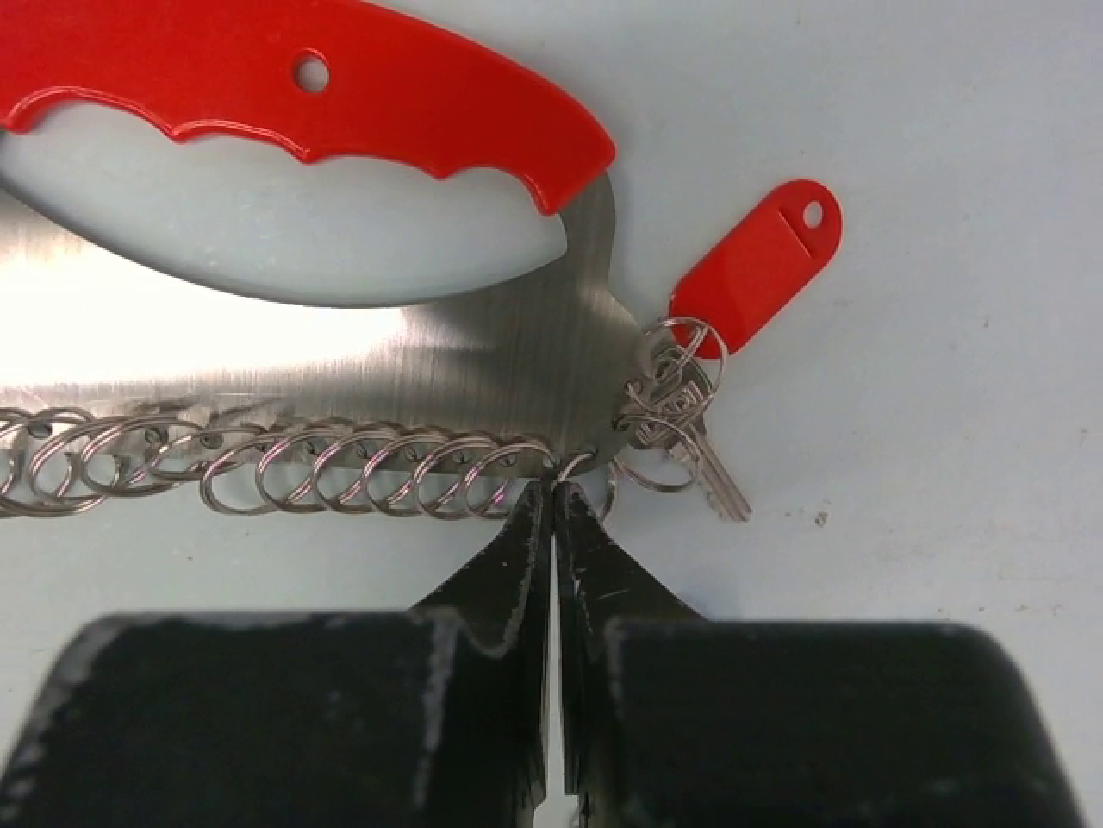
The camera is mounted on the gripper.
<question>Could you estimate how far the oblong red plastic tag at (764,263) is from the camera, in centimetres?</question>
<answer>15cm.</answer>
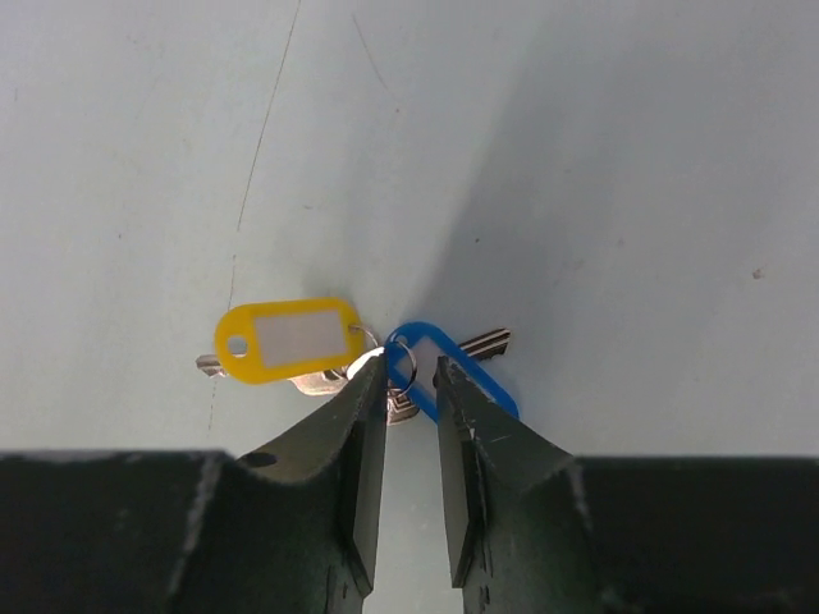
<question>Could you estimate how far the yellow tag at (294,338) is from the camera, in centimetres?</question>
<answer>15cm.</answer>
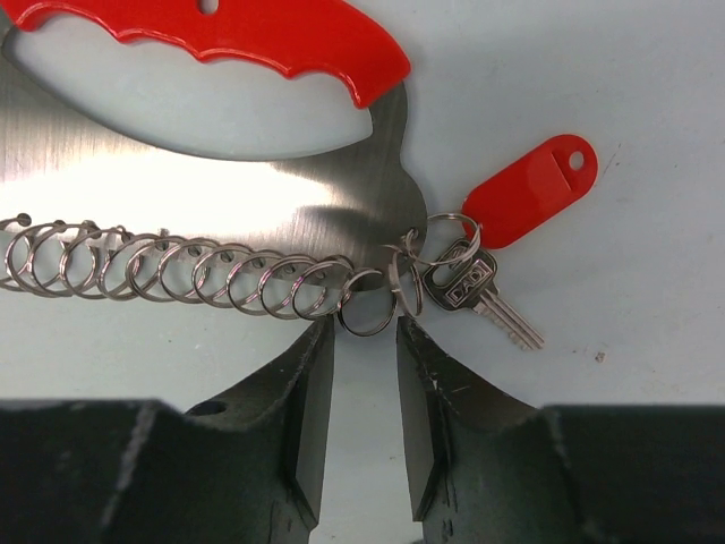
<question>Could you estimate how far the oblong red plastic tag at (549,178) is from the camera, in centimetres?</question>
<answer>14cm.</answer>
